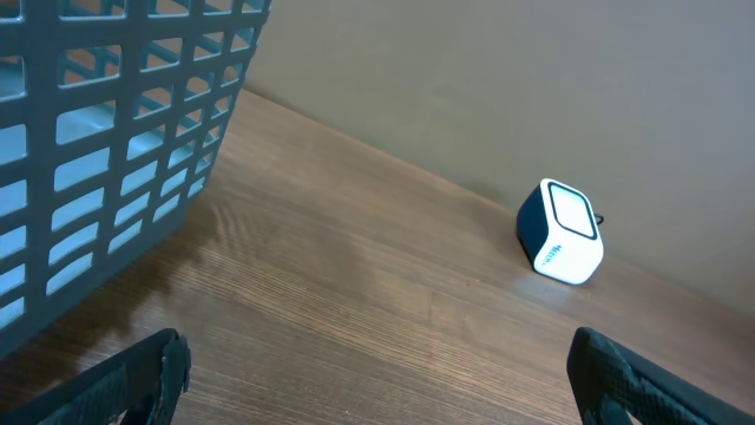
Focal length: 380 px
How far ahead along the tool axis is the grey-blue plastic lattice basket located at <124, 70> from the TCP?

about 8.5 cm

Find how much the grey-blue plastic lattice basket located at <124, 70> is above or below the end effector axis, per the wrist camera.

up 5.8 cm

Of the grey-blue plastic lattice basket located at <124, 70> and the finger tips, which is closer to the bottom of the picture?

the finger tips

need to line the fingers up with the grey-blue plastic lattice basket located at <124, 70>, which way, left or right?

left

